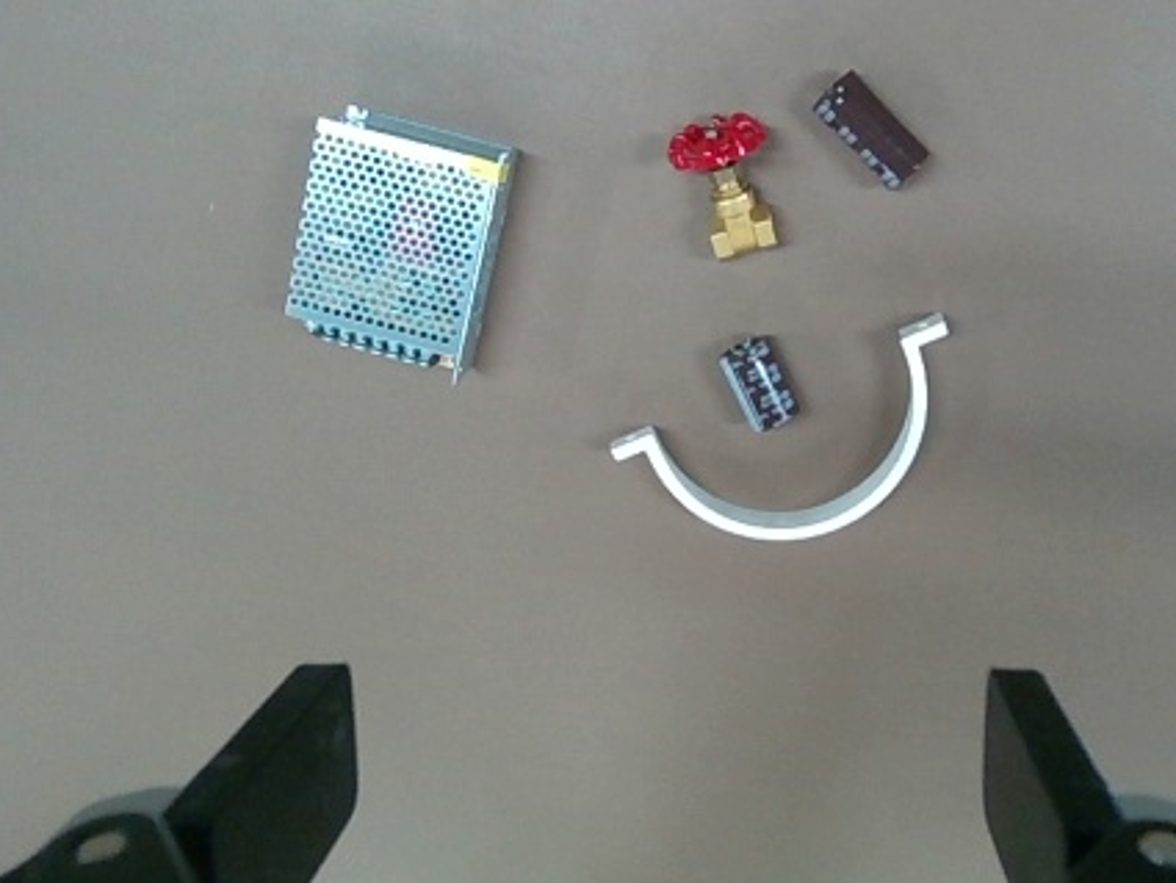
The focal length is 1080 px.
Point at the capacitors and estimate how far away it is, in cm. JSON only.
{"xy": [759, 380], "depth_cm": 59.0}
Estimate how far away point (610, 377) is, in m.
0.618
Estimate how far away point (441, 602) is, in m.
0.649
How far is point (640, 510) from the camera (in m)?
0.633
